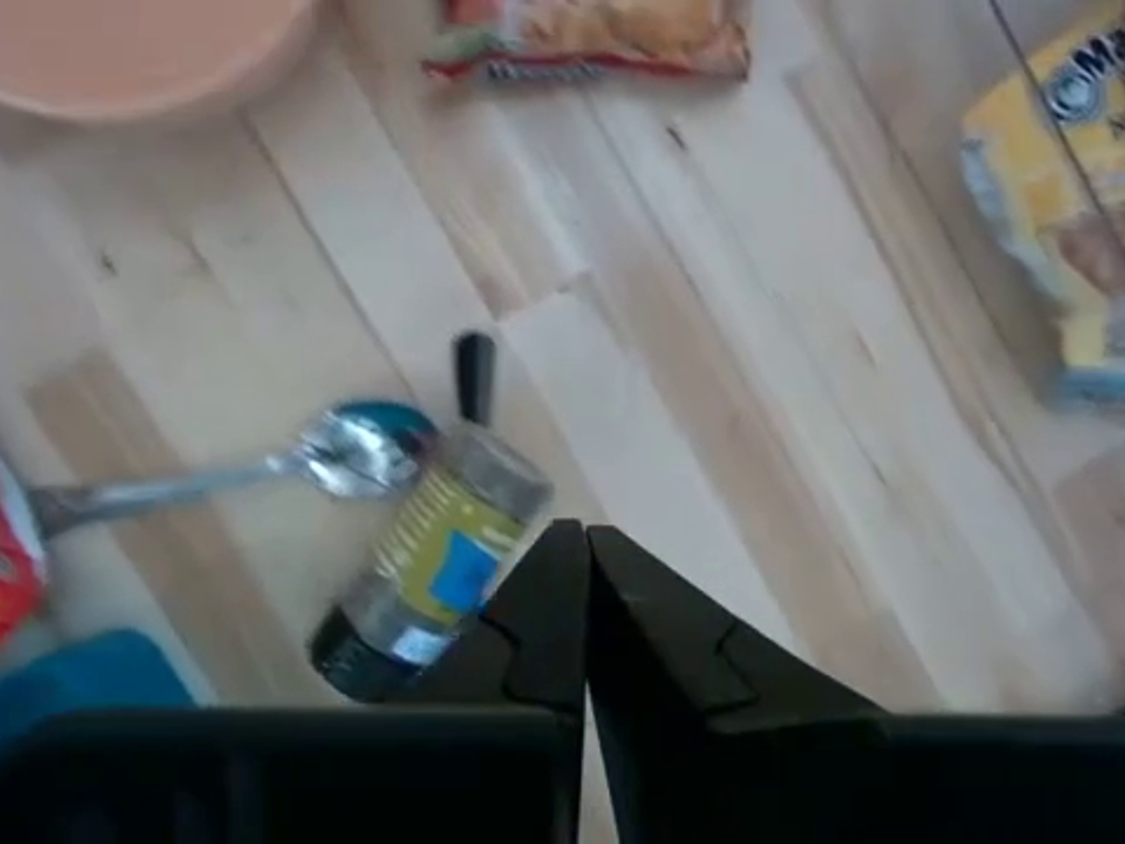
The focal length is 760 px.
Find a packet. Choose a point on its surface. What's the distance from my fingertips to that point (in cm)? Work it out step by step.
Where the fingertips would meet: pixel (589, 555), depth ≈ 10.9 cm
Packet: pixel (512, 38), depth ≈ 27.4 cm
Forward = object depth - fingertip depth = 27.4 - 10.9 = 16.5 cm
Right of the fingertips ≈ -1.2 cm
Down from the fingertips ≈ -15.9 cm
Distance = sqrt(forward^2 + right^2 + down^2) = sqrt(16.5^2 + (-1.2)^2 + (-15.9)^2) = 22.9 cm
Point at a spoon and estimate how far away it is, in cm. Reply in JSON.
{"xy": [362, 448], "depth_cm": 29.1}
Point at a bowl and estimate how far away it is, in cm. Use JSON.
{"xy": [76, 59], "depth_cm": 24.5}
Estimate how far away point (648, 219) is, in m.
0.314
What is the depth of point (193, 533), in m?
0.308
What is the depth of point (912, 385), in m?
0.328
